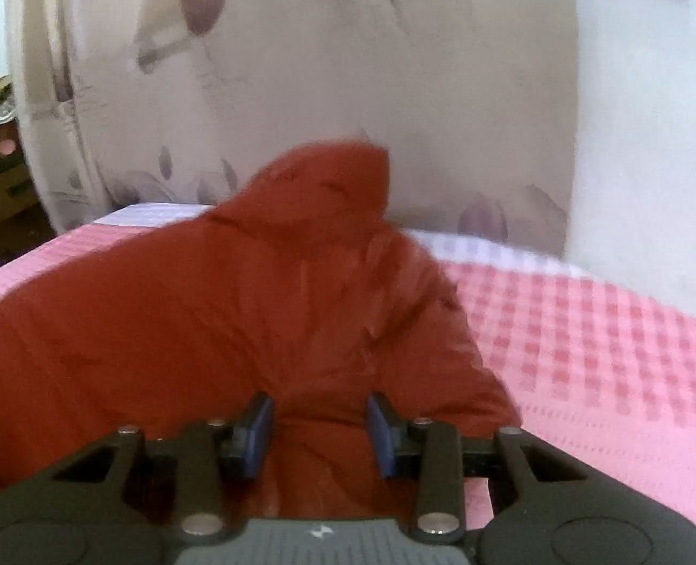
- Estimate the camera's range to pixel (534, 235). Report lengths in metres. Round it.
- Around 0.38 metres.
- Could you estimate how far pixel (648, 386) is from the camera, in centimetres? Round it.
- Around 25 centimetres.
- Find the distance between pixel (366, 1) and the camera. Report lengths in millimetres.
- Around 334 millimetres.
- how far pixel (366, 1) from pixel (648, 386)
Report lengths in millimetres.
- Around 434 millimetres.
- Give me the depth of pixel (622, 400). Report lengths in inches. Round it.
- Around 10 inches.
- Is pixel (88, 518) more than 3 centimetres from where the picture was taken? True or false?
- True.
